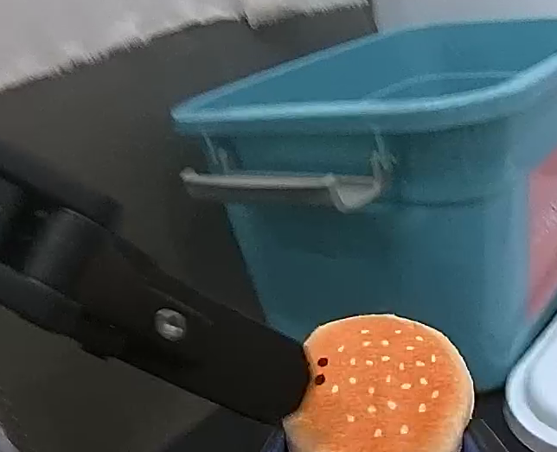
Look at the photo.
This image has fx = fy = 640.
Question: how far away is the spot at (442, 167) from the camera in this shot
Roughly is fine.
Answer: 10 in

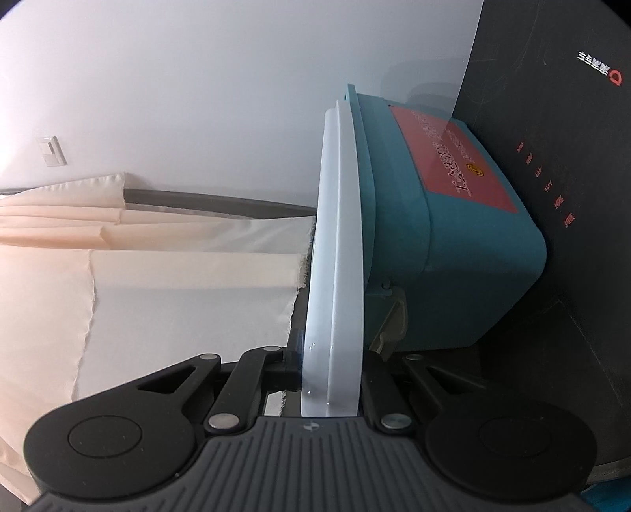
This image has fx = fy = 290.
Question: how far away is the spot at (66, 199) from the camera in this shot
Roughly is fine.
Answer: 20 in

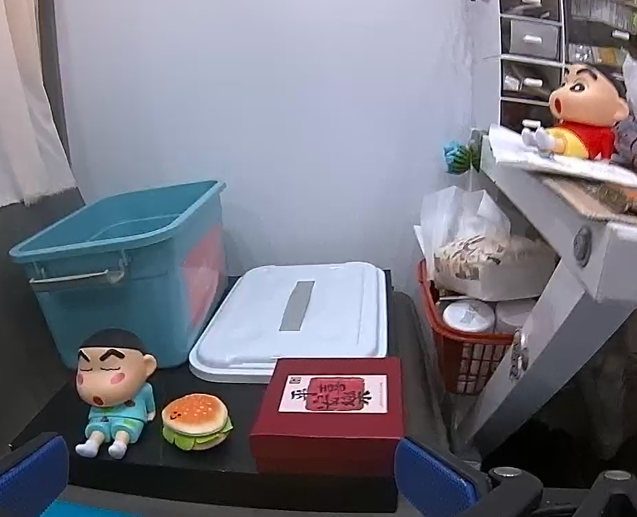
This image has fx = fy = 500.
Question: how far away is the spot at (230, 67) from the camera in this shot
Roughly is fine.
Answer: 27 in

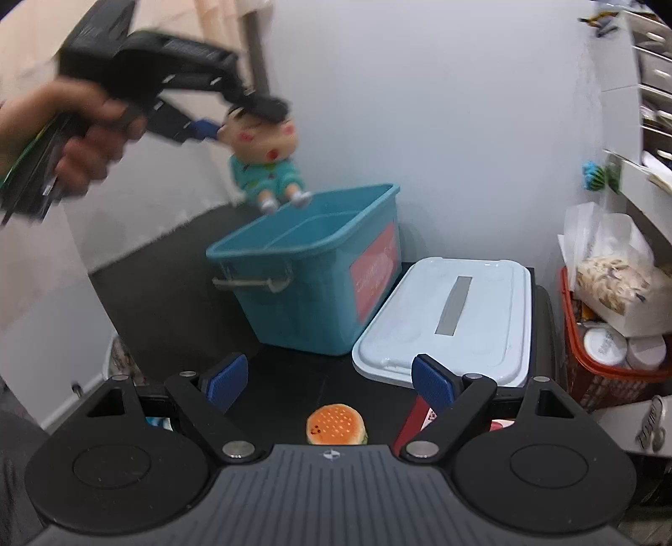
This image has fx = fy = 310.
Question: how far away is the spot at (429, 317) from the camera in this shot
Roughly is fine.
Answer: 15 in

